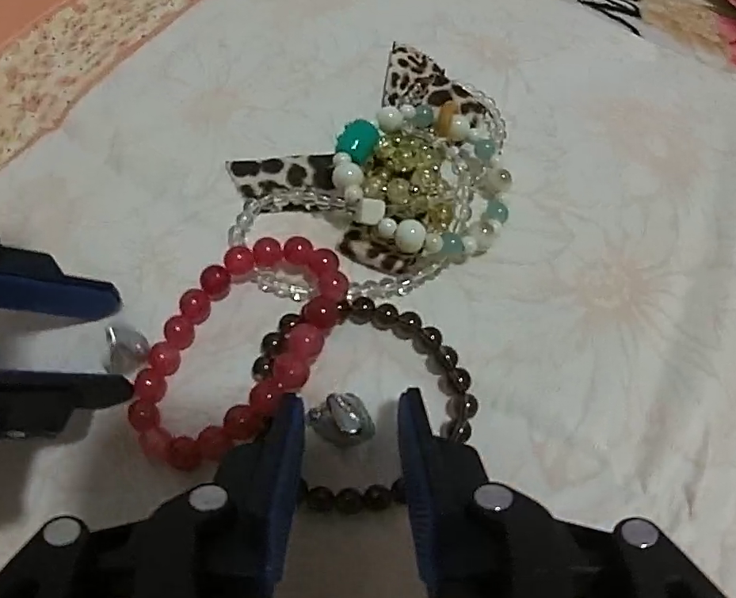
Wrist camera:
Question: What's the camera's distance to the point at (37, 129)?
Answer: 18.9 cm

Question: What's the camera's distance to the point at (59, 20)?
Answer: 23.3 cm

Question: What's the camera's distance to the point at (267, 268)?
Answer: 15.4 cm

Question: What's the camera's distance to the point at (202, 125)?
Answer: 18.7 cm

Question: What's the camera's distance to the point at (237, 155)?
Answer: 17.9 cm

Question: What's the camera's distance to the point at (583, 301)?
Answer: 14.5 cm

